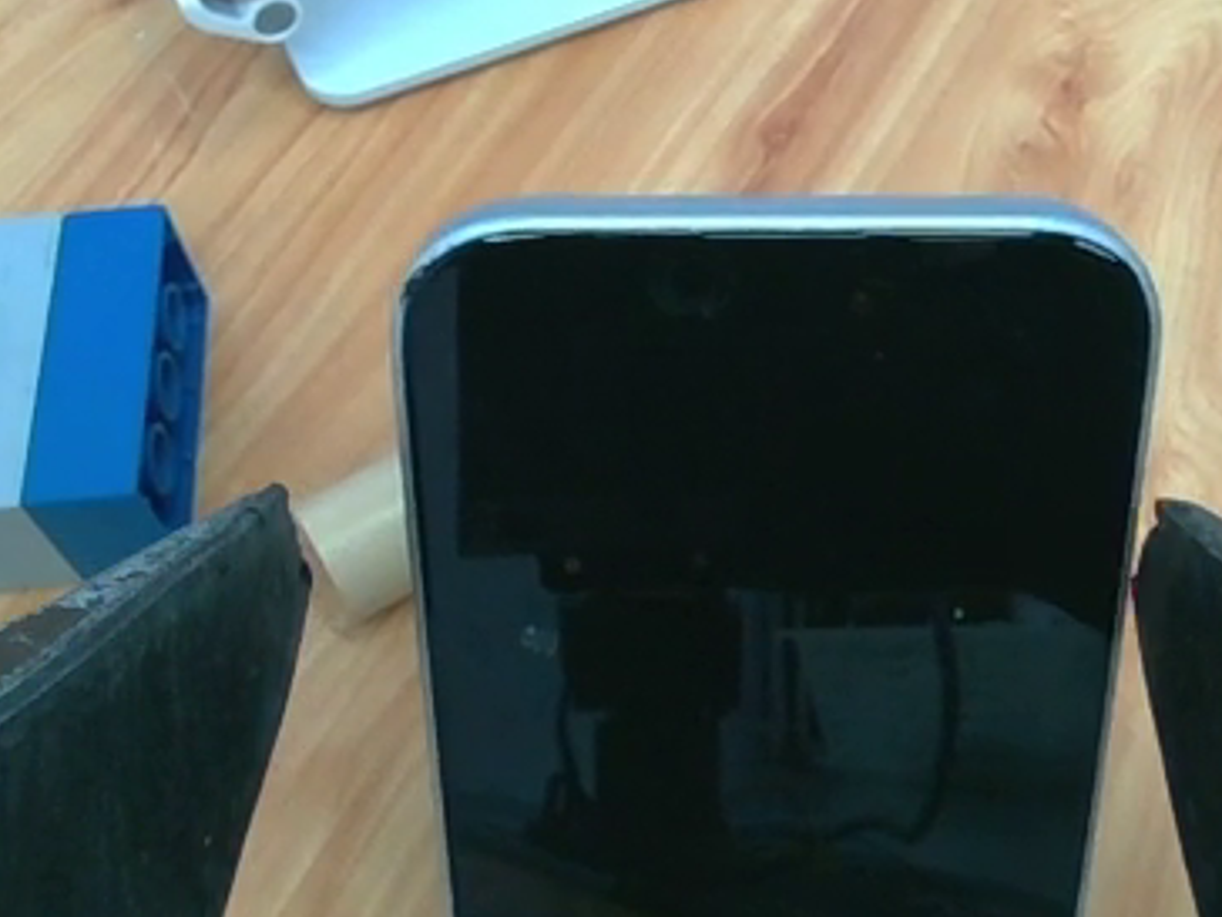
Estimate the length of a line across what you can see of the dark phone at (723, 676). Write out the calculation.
True size ~ 6.9 cm
Edge pixels: (428, 676), (1109, 676)
Size in pixels = 1109 - 428 = 681 px
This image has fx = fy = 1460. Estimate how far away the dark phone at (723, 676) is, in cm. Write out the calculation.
Depth = focal length * true size / size in pixels = 1460 * 6.9 / 681 = 14.8 cm
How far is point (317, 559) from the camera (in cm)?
24.9
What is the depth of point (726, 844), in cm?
15.7
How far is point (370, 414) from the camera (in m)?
0.29
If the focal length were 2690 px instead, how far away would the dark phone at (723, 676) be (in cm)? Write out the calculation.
Depth = focal length * true size / size in pixels = 2690 * 6.9 / 681 = 27.3 cm
